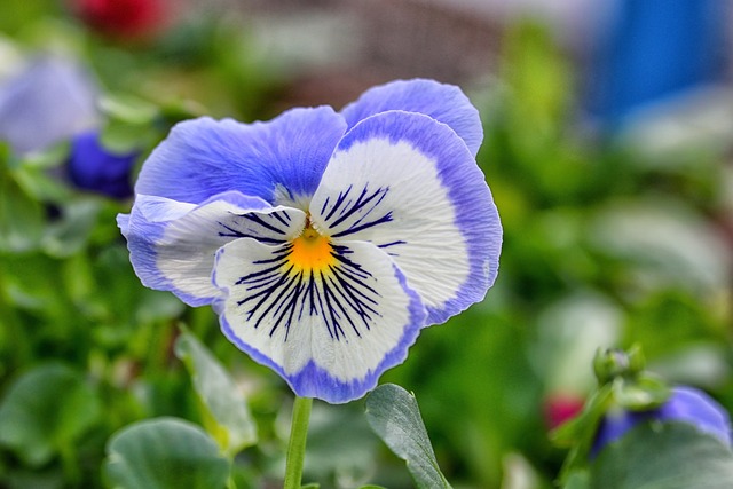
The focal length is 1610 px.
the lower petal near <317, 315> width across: 3.1 cm
